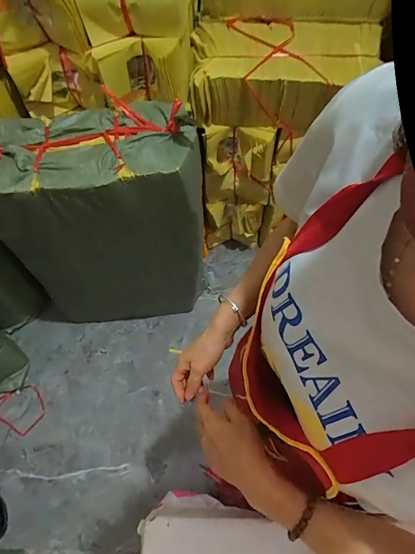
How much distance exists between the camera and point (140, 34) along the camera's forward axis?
92.5 cm

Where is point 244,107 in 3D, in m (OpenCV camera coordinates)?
(0.107, -0.497, 1.072)

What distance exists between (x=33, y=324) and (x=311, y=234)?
154.3 centimetres

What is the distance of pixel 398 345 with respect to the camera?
0.22 metres

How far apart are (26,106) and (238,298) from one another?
922 mm

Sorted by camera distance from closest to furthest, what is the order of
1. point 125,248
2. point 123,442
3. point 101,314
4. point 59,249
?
point 59,249
point 125,248
point 123,442
point 101,314

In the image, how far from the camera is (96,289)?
1.31 metres

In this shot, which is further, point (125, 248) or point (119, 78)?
point (125, 248)

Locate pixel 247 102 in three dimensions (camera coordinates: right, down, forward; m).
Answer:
(0.114, -0.504, 1.058)

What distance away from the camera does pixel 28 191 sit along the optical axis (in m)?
0.82

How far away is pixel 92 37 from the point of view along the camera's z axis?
864mm

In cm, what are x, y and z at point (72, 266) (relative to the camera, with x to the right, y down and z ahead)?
(-42.9, -3.4, 116.2)

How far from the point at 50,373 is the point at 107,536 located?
61.4cm

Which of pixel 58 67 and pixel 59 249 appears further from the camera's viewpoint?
pixel 59 249

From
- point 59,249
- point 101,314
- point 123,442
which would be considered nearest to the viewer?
point 59,249

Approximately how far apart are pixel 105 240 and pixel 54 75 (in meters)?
0.45

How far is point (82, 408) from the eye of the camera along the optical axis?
1.41 meters

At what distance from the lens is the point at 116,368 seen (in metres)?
1.47

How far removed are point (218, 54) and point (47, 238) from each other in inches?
27.48

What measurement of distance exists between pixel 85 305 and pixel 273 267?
1.18m

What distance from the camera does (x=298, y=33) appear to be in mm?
1022

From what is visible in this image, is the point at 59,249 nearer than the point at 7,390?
Yes

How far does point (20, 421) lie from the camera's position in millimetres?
1399
